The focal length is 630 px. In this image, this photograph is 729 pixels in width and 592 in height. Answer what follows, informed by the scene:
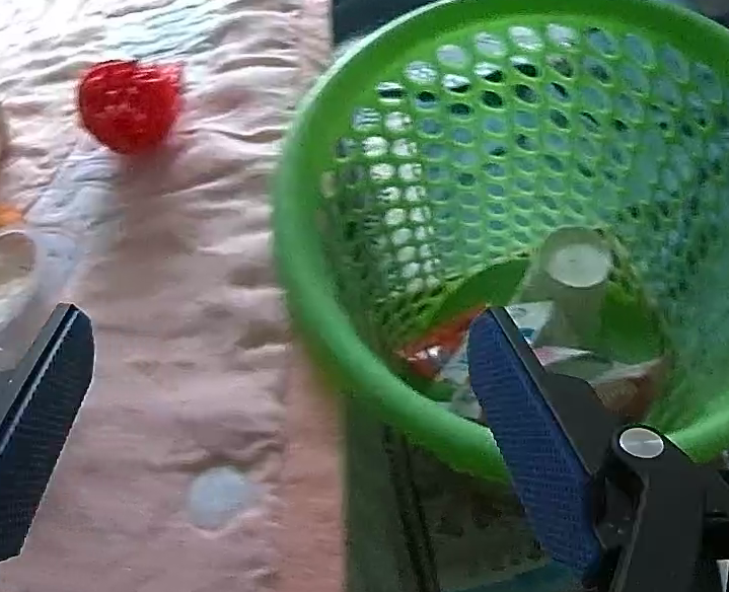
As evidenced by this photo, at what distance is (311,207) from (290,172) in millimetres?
18

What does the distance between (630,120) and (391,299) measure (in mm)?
195

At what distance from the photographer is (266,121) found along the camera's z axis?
0.312 m

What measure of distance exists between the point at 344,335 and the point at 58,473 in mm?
123

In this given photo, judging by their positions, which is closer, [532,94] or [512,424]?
[512,424]

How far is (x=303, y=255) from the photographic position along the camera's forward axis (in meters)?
0.244

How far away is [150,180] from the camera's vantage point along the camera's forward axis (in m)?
0.307

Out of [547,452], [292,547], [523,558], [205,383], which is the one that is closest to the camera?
[547,452]

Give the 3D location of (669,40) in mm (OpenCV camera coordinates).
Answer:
(176, -131, 299)

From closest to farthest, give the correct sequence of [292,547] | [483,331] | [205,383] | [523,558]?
[483,331]
[292,547]
[205,383]
[523,558]

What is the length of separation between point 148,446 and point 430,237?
0.259 meters

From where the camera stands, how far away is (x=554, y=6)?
1.045 feet

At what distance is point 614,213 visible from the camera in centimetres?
41.4

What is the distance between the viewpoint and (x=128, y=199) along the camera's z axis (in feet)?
0.986

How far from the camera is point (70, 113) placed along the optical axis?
0.364 metres

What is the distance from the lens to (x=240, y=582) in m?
0.185

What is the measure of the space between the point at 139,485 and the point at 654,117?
1.094 ft

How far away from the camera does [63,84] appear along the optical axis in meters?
0.386

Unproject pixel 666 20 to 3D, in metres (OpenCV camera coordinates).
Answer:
(0.174, -0.140, 0.294)

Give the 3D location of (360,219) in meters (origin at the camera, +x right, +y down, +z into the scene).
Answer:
(-0.002, -0.040, 0.329)

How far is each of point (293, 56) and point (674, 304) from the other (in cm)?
30.6

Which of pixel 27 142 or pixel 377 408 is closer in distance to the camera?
pixel 377 408

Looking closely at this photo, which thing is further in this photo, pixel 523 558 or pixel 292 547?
pixel 523 558
